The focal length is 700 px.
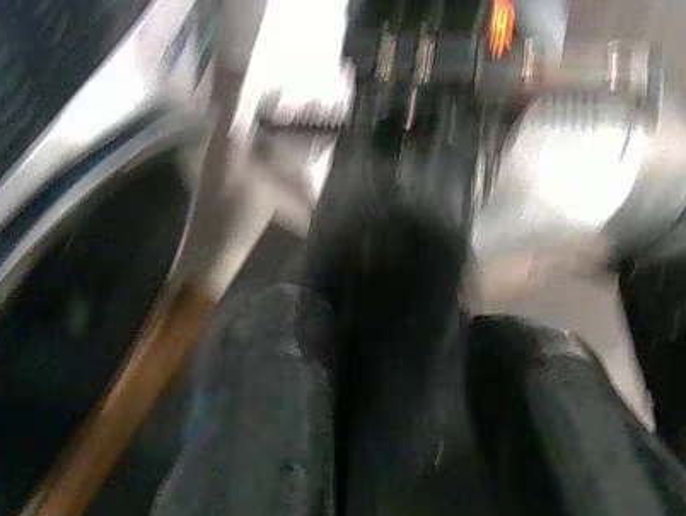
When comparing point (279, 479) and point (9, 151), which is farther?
point (9, 151)

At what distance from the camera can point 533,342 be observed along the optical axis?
0.271ft

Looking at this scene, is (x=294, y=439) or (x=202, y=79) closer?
(x=294, y=439)

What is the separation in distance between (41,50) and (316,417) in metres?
0.351

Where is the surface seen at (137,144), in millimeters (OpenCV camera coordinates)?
(-144, -79, 481)

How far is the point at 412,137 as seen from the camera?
0.127 m

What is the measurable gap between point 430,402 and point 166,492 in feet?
0.144

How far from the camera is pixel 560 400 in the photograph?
0.232 ft

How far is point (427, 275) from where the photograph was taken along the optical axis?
0.108 m

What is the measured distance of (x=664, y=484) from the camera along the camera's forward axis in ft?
0.209

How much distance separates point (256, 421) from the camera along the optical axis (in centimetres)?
6.4

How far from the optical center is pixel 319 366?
0.076m

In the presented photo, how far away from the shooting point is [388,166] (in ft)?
0.405

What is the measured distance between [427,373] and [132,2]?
406mm

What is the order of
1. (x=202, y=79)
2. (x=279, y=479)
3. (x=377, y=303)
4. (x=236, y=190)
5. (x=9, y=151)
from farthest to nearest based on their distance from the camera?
1. (x=236, y=190)
2. (x=202, y=79)
3. (x=9, y=151)
4. (x=377, y=303)
5. (x=279, y=479)

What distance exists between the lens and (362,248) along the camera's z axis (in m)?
0.111

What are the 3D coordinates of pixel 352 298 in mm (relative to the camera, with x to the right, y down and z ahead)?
(1, 6, 107)

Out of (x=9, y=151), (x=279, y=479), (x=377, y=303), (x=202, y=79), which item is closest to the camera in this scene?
(x=279, y=479)

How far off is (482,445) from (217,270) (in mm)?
934

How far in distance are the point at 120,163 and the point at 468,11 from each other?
37.0cm

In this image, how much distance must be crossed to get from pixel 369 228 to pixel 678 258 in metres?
0.214

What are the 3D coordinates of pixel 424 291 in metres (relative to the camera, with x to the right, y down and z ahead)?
(0.012, 0.005, 0.106)

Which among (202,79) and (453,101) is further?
(202,79)
